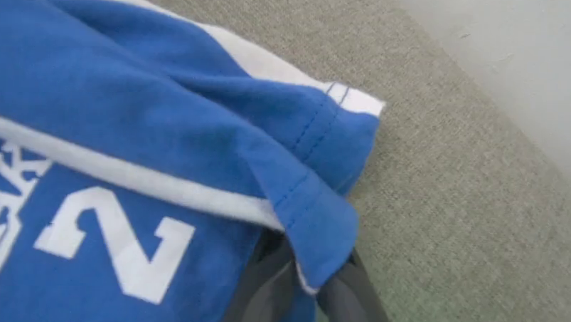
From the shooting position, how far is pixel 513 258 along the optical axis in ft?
0.429

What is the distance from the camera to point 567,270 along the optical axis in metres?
0.136

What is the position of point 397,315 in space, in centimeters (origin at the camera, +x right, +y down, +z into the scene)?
(3.6, 5.0, 11.1)

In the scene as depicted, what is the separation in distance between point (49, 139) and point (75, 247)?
0.089 feet

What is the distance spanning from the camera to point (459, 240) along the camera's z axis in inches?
5.02

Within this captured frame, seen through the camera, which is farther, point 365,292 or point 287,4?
point 287,4

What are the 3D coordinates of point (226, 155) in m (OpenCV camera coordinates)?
(-0.015, -0.001, 0.092)

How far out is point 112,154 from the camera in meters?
0.090

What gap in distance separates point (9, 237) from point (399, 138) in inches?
4.95

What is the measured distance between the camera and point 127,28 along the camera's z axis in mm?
106

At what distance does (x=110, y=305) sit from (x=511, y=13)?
259 mm

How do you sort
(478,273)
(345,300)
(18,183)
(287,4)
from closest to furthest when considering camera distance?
1. (345,300)
2. (18,183)
3. (478,273)
4. (287,4)

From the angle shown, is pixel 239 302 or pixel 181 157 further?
pixel 181 157

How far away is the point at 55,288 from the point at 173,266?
0.085 feet

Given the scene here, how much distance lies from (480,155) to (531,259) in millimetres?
46

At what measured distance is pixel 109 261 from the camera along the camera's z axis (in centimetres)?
8.6

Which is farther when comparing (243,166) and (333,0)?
(333,0)

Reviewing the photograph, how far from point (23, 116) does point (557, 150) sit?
30.9 cm

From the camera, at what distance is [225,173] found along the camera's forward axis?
92 mm

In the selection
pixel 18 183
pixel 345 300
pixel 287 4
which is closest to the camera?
pixel 345 300

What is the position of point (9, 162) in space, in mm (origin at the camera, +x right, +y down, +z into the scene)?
(-69, 0, 90)

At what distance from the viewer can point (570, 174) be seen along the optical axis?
0.812 ft

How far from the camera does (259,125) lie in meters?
0.107
